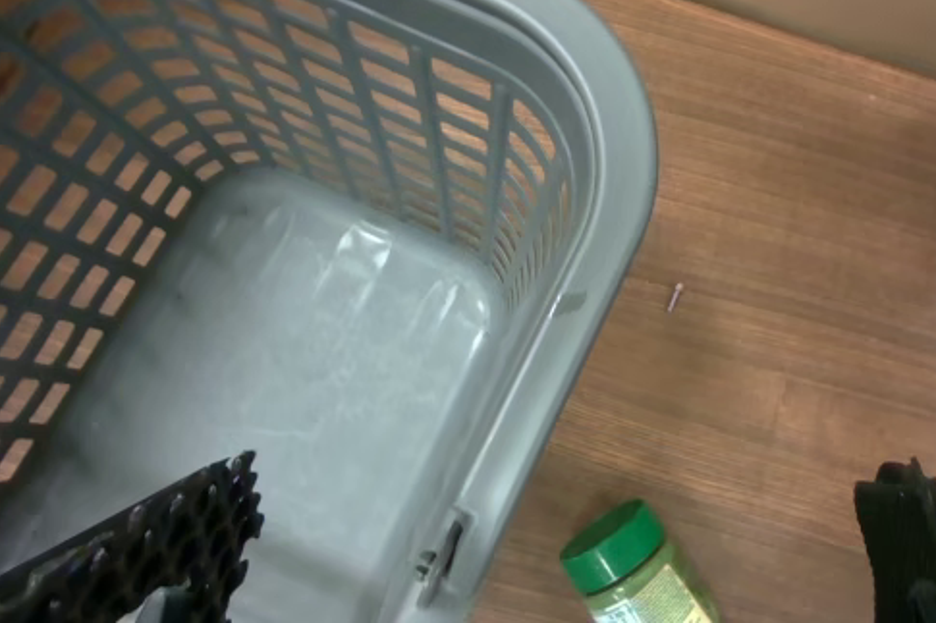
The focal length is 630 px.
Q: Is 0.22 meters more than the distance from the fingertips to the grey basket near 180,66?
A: no
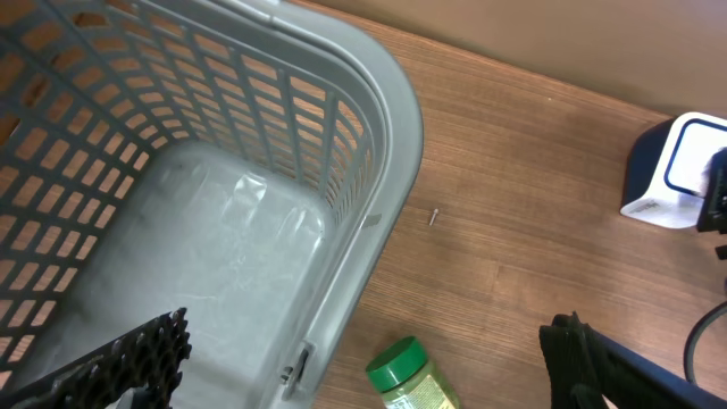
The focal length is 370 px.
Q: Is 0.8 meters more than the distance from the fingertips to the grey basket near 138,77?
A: yes
